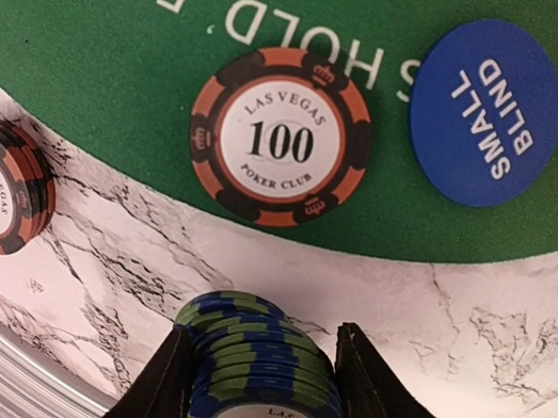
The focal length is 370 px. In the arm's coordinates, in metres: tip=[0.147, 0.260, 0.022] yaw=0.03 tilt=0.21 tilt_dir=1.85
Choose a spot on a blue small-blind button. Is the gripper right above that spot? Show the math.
Blue small-blind button: at (484, 114)
Spot straight below the gripper: (264, 345)
Offset right in the image ≈ 0.055 m
Offset up in the image ≈ 0.064 m
Image right, in the arm's axes = (cos(yaw), sin(yaw)) = (cos(0.03), sin(0.03)) = (1.000, 0.030)
Image up, in the arm's axes = (-sin(yaw), cos(yaw)) = (-0.030, 1.000)
Move = offset right × image right + offset up × image up = 0.055 × (1.000, 0.030) + 0.064 × (-0.030, 1.000) = (0.053, 0.066) m
New position = tip + move = (0.147, 0.260) + (0.053, 0.066) = (0.200, 0.326) m
Distance to move = √(0.053² + 0.066²) = 0.085 m
Lined up (within 0.02 m)? 0.085 ≥ 0.02, so no
